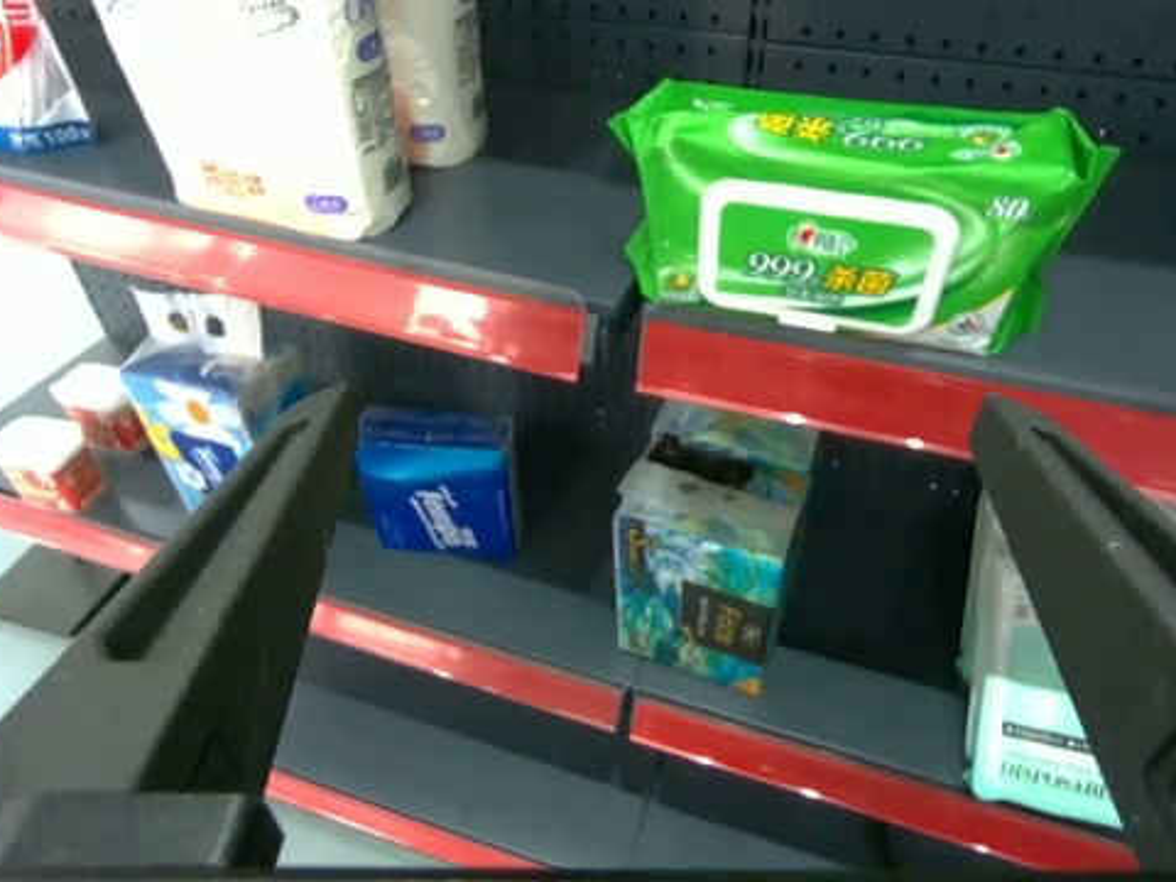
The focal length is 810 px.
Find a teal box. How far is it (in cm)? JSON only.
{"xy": [704, 537], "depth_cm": 58.8}
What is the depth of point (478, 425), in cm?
73.9
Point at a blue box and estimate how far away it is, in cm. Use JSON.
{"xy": [432, 456], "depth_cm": 73.1}
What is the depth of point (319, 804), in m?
1.029
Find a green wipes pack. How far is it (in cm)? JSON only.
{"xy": [851, 216], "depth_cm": 35.7}
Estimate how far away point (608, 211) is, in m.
0.508
